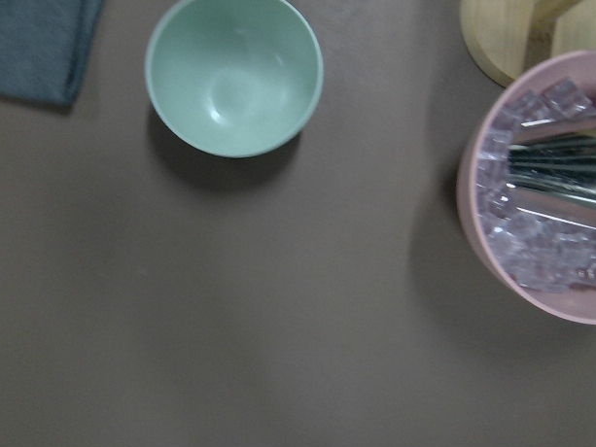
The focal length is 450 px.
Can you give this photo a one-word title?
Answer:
Bowls
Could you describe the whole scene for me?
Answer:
A plain grey-brown surface is seen from above, with an empty mint-green bowl near the top and a blue-grey cloth in the top left corner. On the right, partly cut off, is a pink round container holding clear, ice-like cubes and something dark and shiny. A round piece of pale wood shows behind it in the top right.
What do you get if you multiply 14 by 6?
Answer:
Multiplying 14 by 6 gives 84.
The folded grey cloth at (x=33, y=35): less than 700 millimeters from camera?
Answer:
Yes
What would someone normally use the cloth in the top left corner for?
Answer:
A cloth like that is normally used for wiping or drying things.
